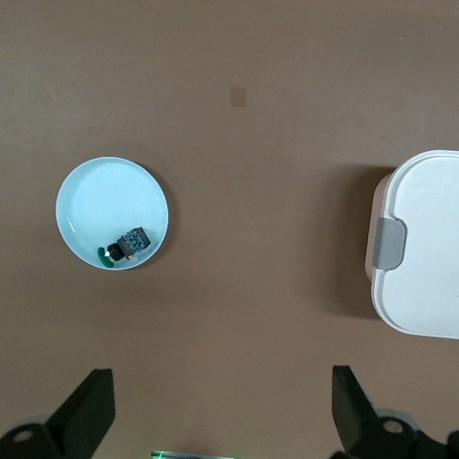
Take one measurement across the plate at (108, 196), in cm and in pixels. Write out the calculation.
True size ≈ 18.4 cm
Opposite edges: (55, 213), (167, 213)
Size in pixels = 167 − 55 = 112 px
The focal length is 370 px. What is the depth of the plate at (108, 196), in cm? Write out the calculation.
Depth = focal length × true size / size in pixels = 370 × 18.4 / 112 = 60.8 cm
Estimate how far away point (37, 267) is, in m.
0.637
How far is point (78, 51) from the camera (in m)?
0.578
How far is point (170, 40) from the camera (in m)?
0.572
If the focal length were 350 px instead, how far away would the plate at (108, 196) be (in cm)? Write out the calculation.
Depth = focal length × true size / size in pixels = 350 × 18.4 / 112 = 57.5 cm
